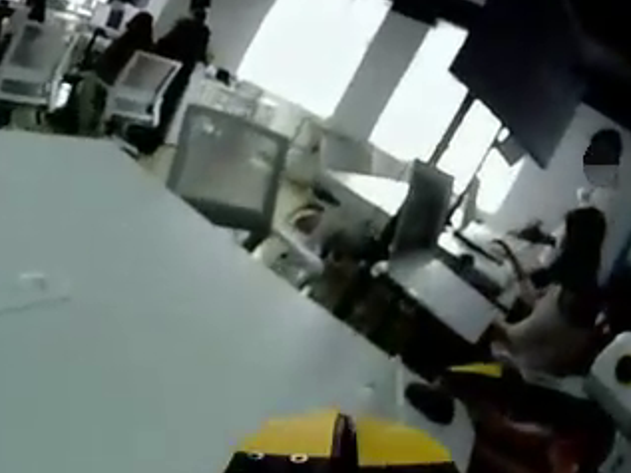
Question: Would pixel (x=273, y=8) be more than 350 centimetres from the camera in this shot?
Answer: yes

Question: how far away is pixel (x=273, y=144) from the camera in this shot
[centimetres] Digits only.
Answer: 155.7

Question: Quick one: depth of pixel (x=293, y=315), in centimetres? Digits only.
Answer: 77.1

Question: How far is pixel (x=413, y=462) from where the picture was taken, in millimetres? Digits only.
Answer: 81

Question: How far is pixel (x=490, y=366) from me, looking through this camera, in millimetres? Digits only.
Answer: 322

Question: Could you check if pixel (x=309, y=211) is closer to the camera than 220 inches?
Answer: yes

